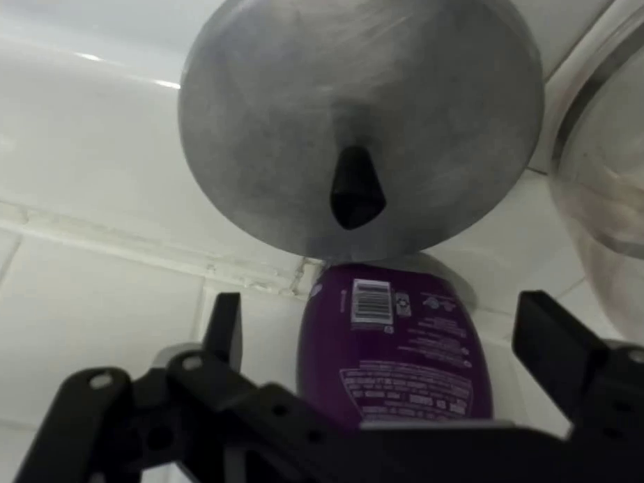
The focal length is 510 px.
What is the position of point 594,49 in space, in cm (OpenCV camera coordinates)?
(10.7, -7.6, 21.2)

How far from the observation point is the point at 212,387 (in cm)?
10.4

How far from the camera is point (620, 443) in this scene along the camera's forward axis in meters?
0.086

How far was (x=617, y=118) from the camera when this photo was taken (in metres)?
0.220

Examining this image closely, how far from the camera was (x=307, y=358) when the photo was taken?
0.879 ft

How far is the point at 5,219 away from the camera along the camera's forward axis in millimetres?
289

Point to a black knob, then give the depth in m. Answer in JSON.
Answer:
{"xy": [356, 191], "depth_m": 0.198}

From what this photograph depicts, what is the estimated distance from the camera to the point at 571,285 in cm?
32.6

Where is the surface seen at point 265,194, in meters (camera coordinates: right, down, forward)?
(-0.028, -0.023, 0.249)

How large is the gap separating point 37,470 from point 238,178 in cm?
17.6

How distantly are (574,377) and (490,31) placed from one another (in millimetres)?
124

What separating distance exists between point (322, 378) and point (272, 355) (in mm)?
69

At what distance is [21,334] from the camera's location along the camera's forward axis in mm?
261

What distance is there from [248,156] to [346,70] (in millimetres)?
61

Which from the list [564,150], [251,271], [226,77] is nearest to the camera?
[226,77]

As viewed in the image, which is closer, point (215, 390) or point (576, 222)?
point (215, 390)

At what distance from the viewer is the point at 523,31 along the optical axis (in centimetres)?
19.8

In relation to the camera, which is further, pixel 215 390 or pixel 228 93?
pixel 228 93
